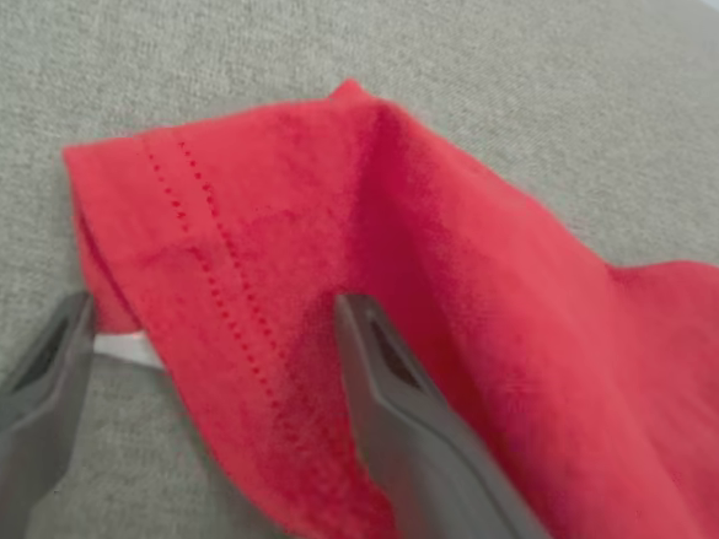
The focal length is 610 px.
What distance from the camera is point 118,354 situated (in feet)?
0.297

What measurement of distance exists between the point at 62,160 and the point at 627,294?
0.407 ft

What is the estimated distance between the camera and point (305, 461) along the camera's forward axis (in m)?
0.097

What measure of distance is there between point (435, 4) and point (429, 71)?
28 millimetres

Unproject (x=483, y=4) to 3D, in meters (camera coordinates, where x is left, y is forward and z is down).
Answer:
(-0.035, 0.185, -0.077)

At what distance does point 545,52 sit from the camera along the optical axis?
191 millimetres

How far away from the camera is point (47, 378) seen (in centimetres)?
7.6

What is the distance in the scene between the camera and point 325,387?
0.333ft

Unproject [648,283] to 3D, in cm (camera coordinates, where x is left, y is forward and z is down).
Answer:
(-6.4, 15.6, 0.3)

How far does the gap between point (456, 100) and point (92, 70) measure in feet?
0.294

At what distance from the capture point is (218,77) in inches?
4.70

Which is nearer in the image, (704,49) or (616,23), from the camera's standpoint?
(616,23)

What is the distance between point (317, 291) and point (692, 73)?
199mm

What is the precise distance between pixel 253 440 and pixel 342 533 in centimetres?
1.9

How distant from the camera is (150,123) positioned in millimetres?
107

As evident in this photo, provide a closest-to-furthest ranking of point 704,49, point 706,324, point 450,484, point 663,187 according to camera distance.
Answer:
point 450,484 < point 706,324 < point 663,187 < point 704,49

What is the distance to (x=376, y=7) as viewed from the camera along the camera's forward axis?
156 millimetres

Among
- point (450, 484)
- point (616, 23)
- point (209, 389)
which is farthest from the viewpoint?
point (616, 23)

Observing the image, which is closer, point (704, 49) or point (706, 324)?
point (706, 324)

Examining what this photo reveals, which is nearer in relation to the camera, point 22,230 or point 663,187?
point 22,230

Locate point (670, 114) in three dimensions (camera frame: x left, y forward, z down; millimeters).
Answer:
(-97, 218, -50)

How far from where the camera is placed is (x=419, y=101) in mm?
149

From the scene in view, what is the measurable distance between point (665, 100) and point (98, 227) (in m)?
0.196
